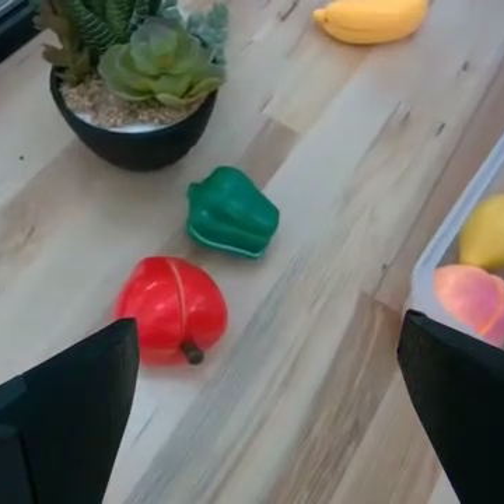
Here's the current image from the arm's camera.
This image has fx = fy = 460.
How broad is the dark green pepper (centimeters)?
Answer:
A gripper closing on the dark green pepper needs an opening of about 5.6 cm.
The dark green pepper or the red fruit: which one is nearer the camera?
Answer:
Of the dark green pepper and the red fruit, the shallower in depth is the red fruit.
